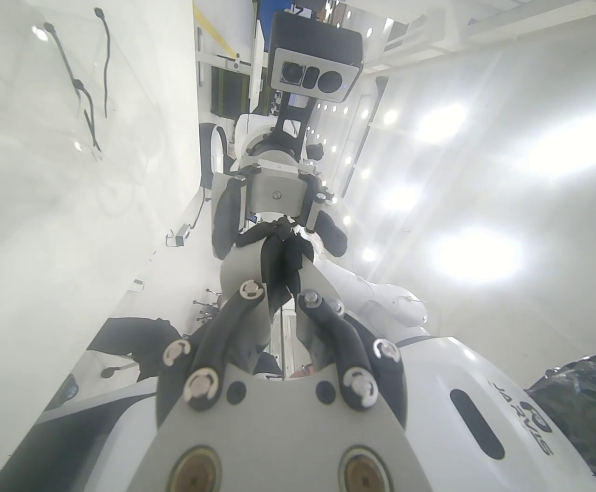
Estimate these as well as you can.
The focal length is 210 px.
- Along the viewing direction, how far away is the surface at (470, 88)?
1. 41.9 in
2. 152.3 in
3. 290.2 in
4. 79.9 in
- 2. 152.3 in
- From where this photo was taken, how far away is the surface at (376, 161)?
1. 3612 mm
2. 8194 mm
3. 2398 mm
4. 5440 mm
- 4. 5440 mm
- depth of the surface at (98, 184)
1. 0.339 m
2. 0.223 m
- 2. 0.223 m
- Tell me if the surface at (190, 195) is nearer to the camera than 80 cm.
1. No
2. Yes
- 2. Yes
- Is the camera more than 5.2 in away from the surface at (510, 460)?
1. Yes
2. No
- 1. Yes
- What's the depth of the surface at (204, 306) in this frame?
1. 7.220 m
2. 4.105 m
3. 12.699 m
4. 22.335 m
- 2. 4.105 m
